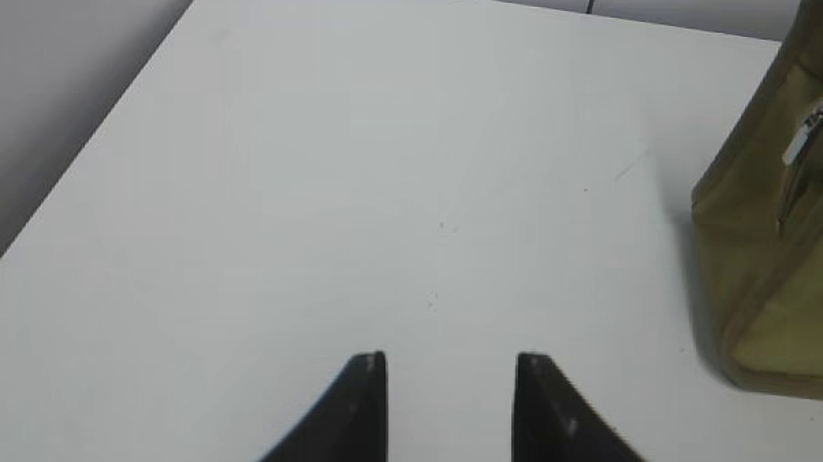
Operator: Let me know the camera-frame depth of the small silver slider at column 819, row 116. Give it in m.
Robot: Approximately 0.345 meters.
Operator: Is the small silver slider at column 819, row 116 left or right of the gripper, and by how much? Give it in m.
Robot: Approximately 0.190 meters to the right.
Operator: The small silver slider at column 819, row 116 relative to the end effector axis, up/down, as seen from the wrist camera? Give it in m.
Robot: About 0.003 meters up.
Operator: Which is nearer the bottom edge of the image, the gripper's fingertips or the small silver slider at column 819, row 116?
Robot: The gripper's fingertips are nearer the bottom of the image than the small silver slider at column 819, row 116.
